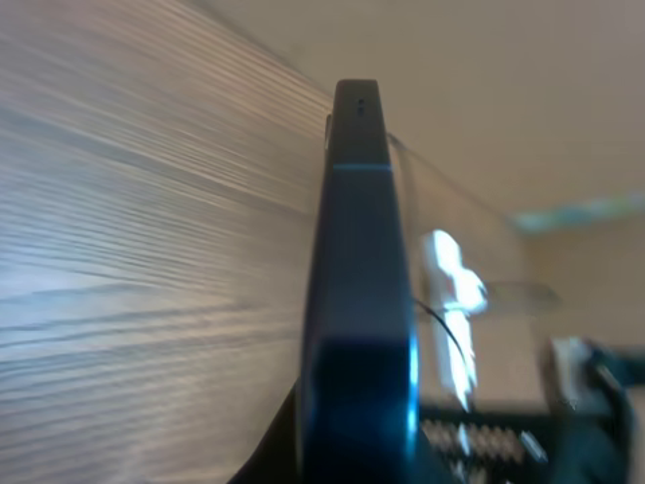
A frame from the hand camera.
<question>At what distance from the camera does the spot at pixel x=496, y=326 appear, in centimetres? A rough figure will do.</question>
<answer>77 cm</answer>
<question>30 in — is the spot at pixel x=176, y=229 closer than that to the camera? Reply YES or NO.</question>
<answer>YES</answer>
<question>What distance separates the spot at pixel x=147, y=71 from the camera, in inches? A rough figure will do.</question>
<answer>13 in</answer>
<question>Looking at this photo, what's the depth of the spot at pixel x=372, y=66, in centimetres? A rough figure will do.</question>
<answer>47 cm</answer>
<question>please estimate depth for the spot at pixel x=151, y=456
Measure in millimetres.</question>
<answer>278 mm</answer>
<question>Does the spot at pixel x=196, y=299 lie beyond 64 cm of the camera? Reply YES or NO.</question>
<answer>NO</answer>
